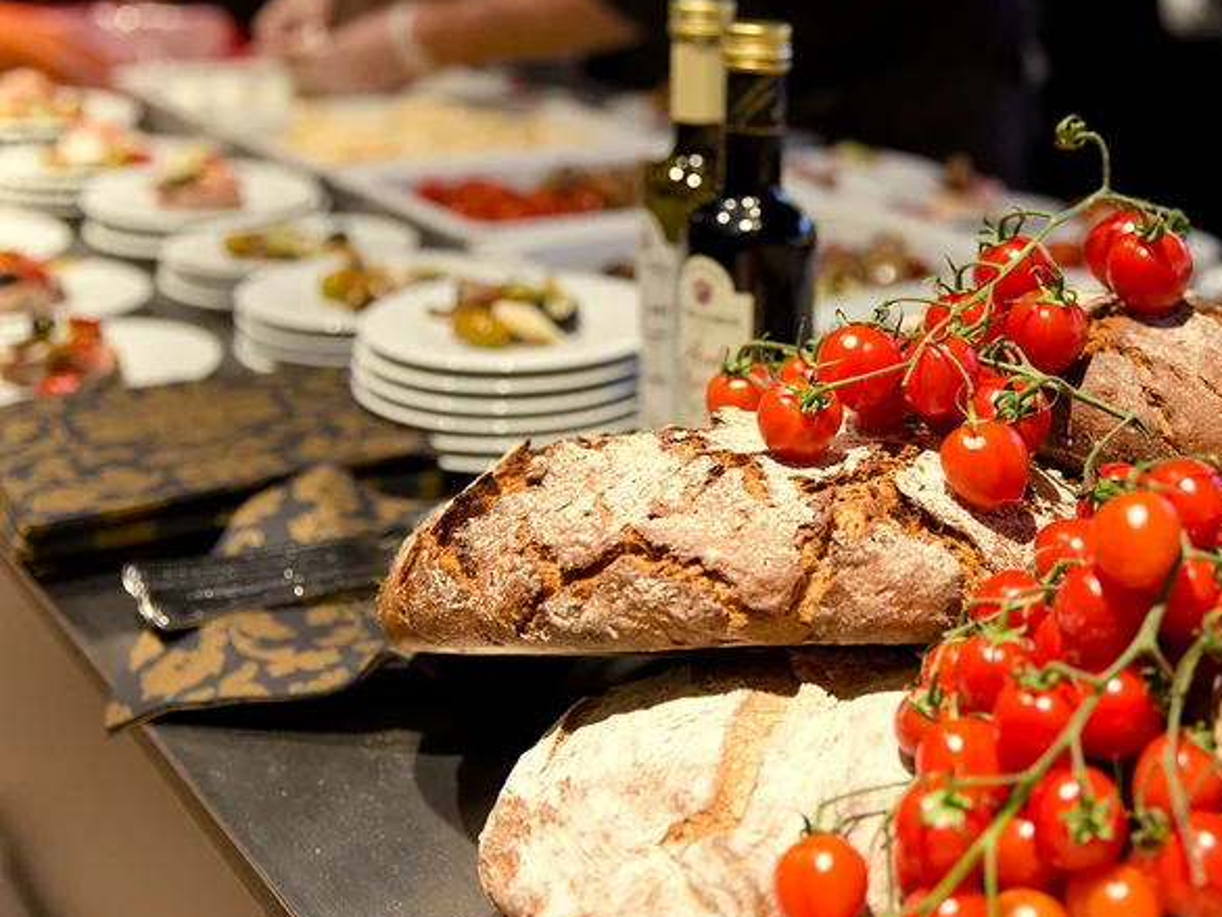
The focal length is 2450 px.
Operator: Tell me how wide the dark vinegar bottle @ (746, 222) is.
Robot: ~2.2 in
Operator: wondering how long the white plate @ (494, 420) is
Robot: ~5.7 in
Operator: Hey, how wide's the bunch of tomatoes @ (966, 358)?
Robot: ~3.2 in
Operator: Looking at this photo, is the bunch of tomatoes @ (966, 358) or the dark vinegar bottle @ (746, 222) farther from where the picture was taken?
Robot: the dark vinegar bottle
